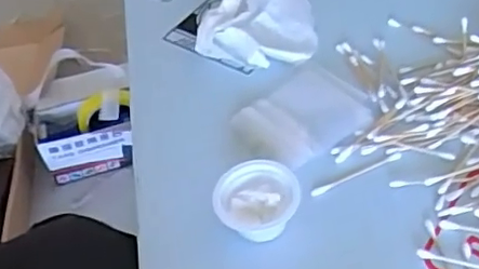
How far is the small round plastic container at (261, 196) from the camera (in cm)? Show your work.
Edges: (211, 199), (300, 198)
Real size: about 5.8 cm
Size in the image = sqrt((300 - 211)^2 + (199 - 198)^2) = 89 px
Focal length: about 620 px
Distance = focal length * real size / size in the image = 620 * 5.8 / 89 = 40.4 cm
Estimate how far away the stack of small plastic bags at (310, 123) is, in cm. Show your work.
Edges: (255, 154), (350, 84)
Real size: about 8.8 cm
Size in the image = sqrt((350 - 255)^2 + (154 - 84)^2) = 118 px
Distance = focal length * real size / size in the image = 620 * 8.8 / 118 = 46.2 cm
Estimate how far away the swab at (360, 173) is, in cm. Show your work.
Edges: (311, 195), (401, 154)
Real size: about 7.0 cm
Size in the image = sqrt((401 - 311)^2 + (195 - 154)^2) = 99 px
Distance = focal length * real size / size in the image = 620 * 7.0 / 99 = 43.8 cm
